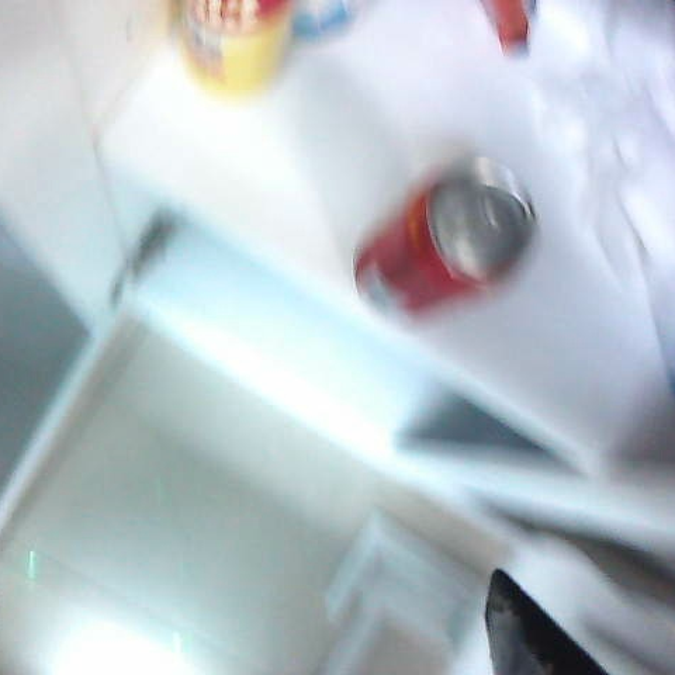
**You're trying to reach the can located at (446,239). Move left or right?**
Pretty sure it's right.

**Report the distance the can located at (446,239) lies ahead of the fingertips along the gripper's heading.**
It's 21.9 cm.

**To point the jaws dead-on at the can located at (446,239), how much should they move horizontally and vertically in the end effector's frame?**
Move 7.7 cm to the right and 3.7 cm down.

